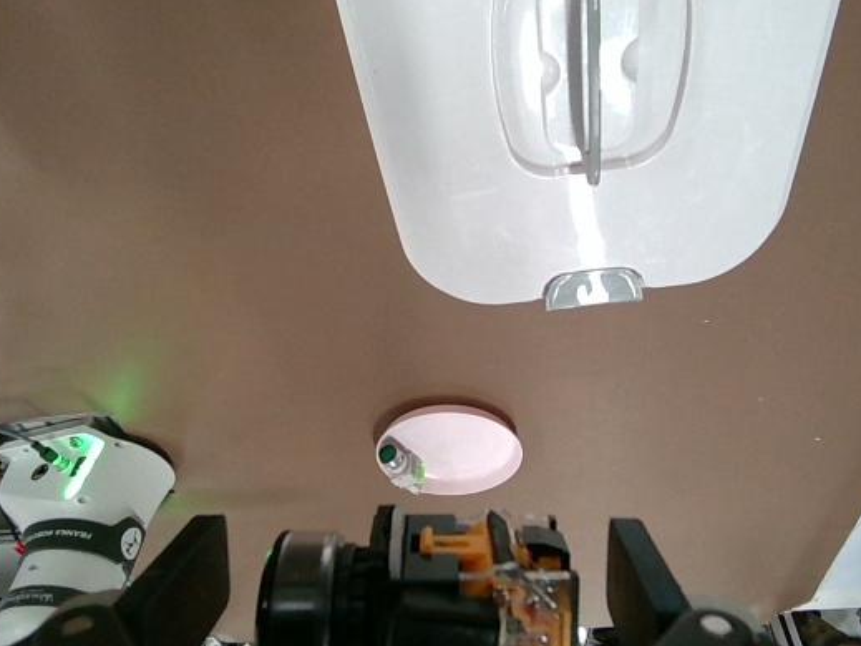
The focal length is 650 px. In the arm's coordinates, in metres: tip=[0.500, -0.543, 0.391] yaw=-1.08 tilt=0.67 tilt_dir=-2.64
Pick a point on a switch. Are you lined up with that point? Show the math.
Switch: pixel (501, 600)
Going straight down, the gripper lands at: (431, 111)
Error right in the picture ≈ 0.022 m
Error up in the picture ≈ -0.016 m
Picture right, in the arm's axes = (cos(yaw), sin(yaw)) = (cos(-1.08), sin(-1.08)) = (0.471, -0.882)
Picture up, in the arm's axes = (-sin(yaw), cos(yaw)) = (0.882, 0.471)
Move = error right × picture right + error up × picture up = 0.022 × (0.471, -0.882) + (-0.016) × (0.882, 0.471) = (-0.004, -0.027) m
Target = tip + move = (0.500, -0.543) + (-0.004, -0.027) = (0.496, -0.570) m
Length of the move = √((-0.004)² + (-0.027)²) = 0.027 m
Lined up (within 0.02 m)? 0.027 ≥ 0.02, so no
